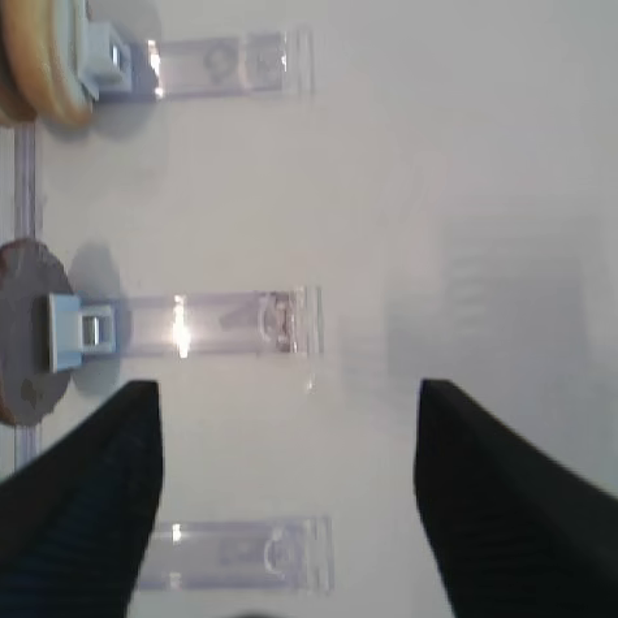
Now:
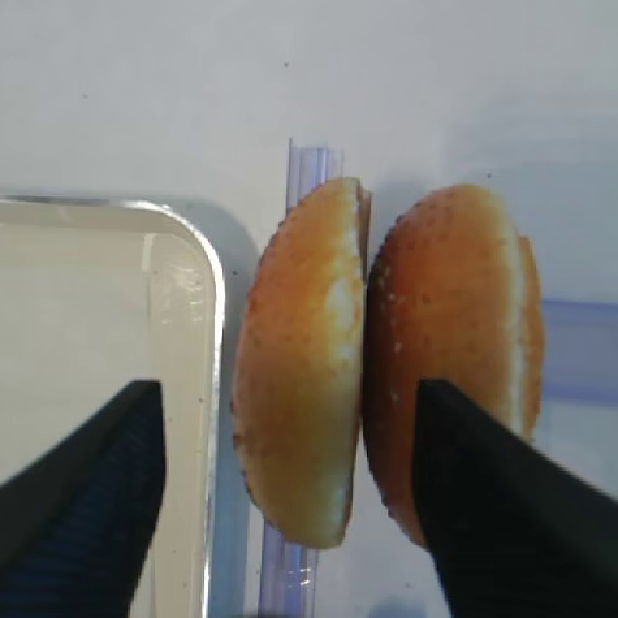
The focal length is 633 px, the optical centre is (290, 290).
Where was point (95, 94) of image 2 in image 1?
out of view
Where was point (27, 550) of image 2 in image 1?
on the gripper
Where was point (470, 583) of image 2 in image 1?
on the gripper
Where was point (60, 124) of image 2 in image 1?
out of view
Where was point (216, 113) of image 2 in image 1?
out of view
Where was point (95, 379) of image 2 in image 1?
out of view
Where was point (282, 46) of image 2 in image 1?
out of view
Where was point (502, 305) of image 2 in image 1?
out of view
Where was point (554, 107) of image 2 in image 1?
out of view
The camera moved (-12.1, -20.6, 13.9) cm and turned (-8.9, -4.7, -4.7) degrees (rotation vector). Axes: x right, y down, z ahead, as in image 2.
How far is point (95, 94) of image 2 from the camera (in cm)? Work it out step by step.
Same point in image 1: out of view, so can't triangulate
Depth by eye ≈ 24.0 cm
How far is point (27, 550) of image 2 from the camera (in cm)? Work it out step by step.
Same point in image 1: it moves with the camera, so can't triangulate
Depth by eye ≈ 6.5 cm
